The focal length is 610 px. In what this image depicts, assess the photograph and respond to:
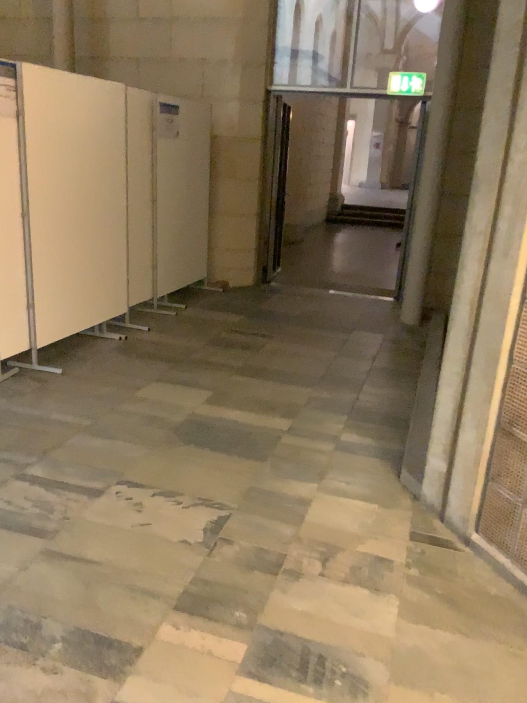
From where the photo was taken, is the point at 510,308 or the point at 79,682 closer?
the point at 79,682

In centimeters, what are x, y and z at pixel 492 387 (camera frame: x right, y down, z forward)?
(90, 14, 241)

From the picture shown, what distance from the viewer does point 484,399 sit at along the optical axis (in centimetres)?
245

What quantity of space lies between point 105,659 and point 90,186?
350 centimetres

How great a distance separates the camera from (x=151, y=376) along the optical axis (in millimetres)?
4252

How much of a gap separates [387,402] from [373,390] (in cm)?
20

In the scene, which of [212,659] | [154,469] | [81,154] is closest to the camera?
[212,659]

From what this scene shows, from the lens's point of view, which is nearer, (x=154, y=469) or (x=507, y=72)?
(x=507, y=72)

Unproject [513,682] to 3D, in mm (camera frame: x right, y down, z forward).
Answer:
(781, 1034, 1919)

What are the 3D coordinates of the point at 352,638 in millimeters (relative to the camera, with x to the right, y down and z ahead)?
(300, 962, 2056)

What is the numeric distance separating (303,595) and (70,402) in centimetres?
209

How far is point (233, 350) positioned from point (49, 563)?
2.75 m

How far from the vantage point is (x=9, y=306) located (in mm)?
3926

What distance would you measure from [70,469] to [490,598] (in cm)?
195

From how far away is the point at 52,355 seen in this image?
4.51m

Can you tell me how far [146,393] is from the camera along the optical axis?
3.95 m

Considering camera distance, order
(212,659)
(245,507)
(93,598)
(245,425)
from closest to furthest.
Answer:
1. (212,659)
2. (93,598)
3. (245,507)
4. (245,425)

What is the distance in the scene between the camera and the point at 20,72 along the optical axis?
3663 millimetres

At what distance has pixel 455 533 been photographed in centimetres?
264

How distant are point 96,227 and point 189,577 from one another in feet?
10.4

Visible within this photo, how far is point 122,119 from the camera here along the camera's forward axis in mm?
4830

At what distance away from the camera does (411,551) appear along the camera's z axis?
253 cm

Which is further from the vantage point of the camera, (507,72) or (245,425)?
(245,425)
